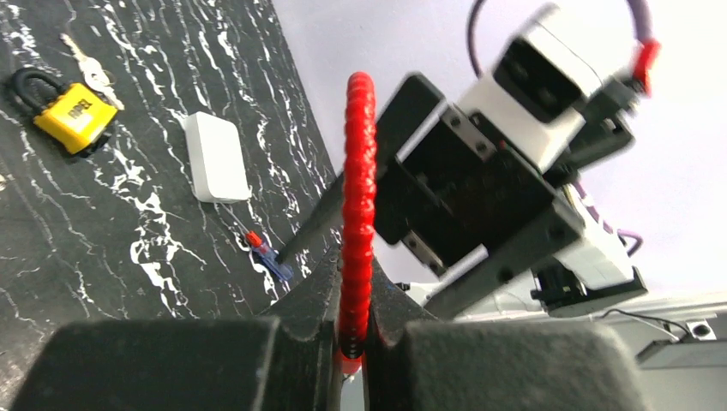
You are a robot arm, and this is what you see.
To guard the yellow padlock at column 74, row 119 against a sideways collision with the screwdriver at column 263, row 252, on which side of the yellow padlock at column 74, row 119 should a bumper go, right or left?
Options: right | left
right
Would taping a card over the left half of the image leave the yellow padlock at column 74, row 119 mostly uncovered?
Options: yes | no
no
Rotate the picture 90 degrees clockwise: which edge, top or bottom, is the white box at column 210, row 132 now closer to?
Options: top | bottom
top
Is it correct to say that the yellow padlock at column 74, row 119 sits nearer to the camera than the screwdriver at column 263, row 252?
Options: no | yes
yes
